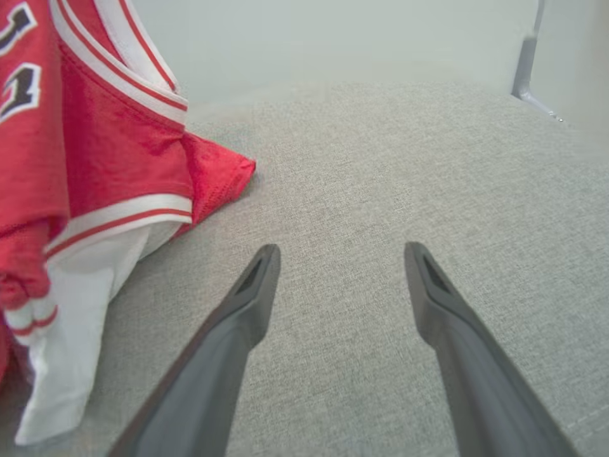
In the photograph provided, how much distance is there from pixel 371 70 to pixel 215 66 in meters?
0.401

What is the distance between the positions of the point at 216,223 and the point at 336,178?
9.7cm

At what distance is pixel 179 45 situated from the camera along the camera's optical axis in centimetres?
62.7

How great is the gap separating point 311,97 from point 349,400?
1.056 feet

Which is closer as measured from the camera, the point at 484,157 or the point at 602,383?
the point at 602,383

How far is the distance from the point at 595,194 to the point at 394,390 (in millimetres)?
194

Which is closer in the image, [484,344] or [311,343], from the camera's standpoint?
[484,344]

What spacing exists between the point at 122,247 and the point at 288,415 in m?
0.134

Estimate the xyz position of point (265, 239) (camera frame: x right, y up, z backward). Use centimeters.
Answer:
(-2.6, -0.8, -21.5)

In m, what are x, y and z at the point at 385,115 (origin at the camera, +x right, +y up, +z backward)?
(0.081, 0.112, -0.306)

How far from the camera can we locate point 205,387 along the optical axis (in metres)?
0.065

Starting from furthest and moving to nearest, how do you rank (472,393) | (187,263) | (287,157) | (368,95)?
(368,95)
(287,157)
(187,263)
(472,393)

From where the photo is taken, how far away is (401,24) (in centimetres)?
69.5

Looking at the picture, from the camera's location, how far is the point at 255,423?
0.475ft

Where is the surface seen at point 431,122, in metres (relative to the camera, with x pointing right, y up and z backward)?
(0.119, 0.099, -0.285)

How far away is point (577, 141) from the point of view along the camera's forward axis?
0.238 m

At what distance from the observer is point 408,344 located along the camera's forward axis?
0.503 ft

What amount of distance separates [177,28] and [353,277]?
2.141 ft

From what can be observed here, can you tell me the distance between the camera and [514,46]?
31.51 inches

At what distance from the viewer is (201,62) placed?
0.654 metres

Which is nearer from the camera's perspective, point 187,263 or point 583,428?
point 583,428

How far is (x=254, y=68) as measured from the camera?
0.683 m

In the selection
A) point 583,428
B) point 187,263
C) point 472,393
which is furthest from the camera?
point 187,263
